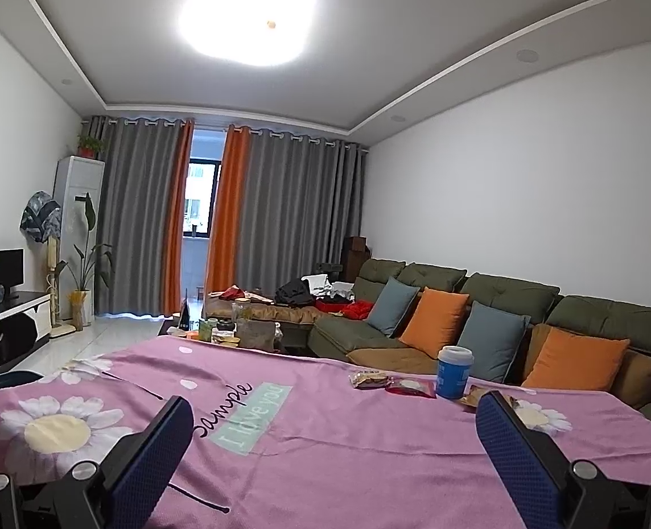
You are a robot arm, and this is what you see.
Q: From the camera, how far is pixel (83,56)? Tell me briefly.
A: Relative to the camera, pixel (83,56) sits at a depth of 197.2 cm.
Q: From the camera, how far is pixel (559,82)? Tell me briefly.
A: Relative to the camera, pixel (559,82) sits at a depth of 165.2 cm.
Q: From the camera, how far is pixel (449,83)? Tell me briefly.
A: Relative to the camera, pixel (449,83) sits at a depth of 236.0 cm.
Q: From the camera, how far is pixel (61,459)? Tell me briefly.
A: Relative to the camera, pixel (61,459) sits at a depth of 21.3 cm.
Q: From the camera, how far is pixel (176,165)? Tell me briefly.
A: Relative to the camera, pixel (176,165) sits at a depth of 360.5 cm.
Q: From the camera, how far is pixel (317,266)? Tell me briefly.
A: Relative to the camera, pixel (317,266) sits at a depth of 400.8 cm.
